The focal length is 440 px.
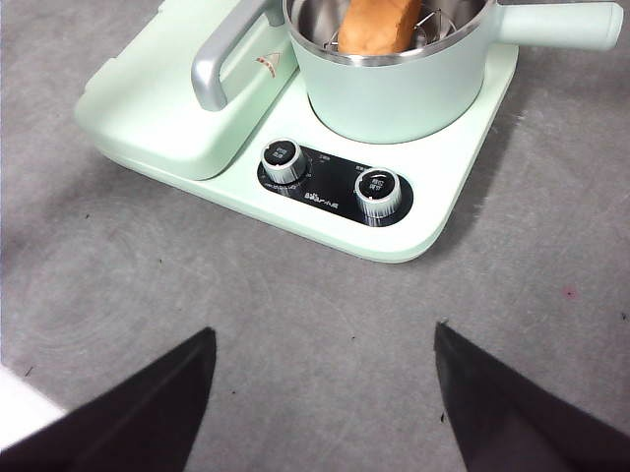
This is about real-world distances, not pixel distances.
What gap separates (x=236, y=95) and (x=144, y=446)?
33.9 cm

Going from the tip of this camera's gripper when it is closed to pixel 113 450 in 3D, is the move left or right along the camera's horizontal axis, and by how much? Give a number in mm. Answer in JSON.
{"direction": "left", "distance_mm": 36}

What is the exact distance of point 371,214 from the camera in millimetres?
329

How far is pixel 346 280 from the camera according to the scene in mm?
373

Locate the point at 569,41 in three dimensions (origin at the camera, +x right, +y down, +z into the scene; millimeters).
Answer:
(172, -135, 312)

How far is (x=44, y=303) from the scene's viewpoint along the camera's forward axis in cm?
42.1

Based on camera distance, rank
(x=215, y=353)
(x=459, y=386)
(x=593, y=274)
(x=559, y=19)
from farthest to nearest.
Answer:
1. (x=593, y=274)
2. (x=559, y=19)
3. (x=215, y=353)
4. (x=459, y=386)

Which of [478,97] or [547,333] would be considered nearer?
[547,333]

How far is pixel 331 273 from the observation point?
378 millimetres

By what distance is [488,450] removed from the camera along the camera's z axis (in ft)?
0.292

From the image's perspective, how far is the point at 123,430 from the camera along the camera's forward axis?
7.7cm

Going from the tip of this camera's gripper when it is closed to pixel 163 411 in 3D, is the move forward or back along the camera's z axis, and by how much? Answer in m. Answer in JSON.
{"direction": "back", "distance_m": 0.032}

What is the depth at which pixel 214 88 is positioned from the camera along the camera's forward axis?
36.1 cm

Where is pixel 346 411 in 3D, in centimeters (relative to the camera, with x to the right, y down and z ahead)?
(1.7, 12.8, 32.2)

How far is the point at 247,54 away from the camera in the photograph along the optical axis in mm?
395

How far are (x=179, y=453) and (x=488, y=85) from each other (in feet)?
1.204

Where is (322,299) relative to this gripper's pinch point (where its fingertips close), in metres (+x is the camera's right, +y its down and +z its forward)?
(-0.001, 0.025, 0.245)

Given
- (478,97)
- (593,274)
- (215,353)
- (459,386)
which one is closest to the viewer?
(459,386)

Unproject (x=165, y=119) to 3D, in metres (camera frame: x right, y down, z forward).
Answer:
(-0.135, -0.099, 0.382)

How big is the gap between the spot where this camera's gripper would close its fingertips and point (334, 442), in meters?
0.224

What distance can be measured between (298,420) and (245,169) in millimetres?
205

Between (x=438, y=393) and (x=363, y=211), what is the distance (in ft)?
0.464

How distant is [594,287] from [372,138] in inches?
7.97

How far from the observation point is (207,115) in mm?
374

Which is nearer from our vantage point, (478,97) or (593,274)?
(593,274)

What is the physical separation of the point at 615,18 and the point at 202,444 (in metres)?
0.416
